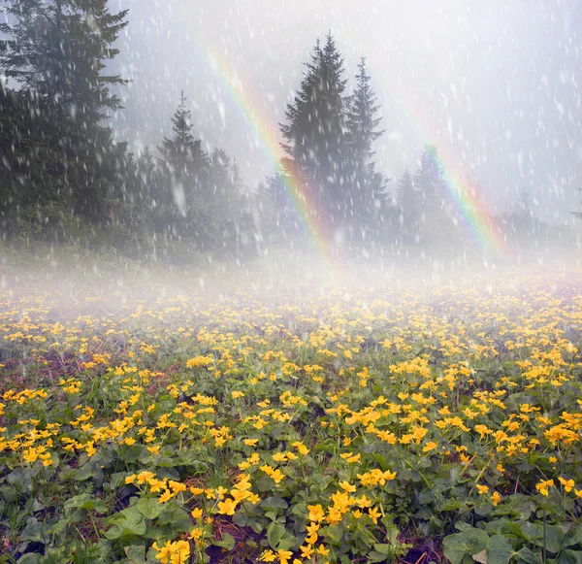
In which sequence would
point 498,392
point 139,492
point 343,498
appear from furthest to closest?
1. point 498,392
2. point 139,492
3. point 343,498

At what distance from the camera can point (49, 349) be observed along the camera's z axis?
5.65 m

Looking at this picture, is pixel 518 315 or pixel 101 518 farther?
pixel 518 315

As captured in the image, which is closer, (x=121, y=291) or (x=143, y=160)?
(x=121, y=291)

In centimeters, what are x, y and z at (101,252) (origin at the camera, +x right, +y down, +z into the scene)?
(-740, -114, 1455)

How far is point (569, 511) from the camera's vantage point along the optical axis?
2240 millimetres

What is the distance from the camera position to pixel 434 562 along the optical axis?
205 centimetres

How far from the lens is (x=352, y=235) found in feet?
86.3

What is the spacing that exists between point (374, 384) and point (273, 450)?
159 centimetres

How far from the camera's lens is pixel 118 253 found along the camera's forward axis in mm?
15523

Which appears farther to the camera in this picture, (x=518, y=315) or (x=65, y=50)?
(x=65, y=50)

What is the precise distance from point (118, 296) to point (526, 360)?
10273 mm

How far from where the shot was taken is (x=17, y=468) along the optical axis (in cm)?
272

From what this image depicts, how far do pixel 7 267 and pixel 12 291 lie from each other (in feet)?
7.96

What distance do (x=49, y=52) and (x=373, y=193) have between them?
2018 centimetres

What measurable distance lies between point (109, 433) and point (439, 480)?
2.41 metres

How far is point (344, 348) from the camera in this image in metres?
5.42

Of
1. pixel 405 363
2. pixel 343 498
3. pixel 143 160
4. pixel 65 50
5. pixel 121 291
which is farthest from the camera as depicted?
pixel 143 160

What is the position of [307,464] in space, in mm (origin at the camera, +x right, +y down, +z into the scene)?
(127, 1364, 2789)

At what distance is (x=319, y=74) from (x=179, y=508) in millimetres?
28036

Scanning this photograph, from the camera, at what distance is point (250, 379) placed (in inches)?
170

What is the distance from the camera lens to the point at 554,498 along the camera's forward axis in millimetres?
2354

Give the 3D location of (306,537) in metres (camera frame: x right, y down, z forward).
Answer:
(0.09, 1.49, 2.17)
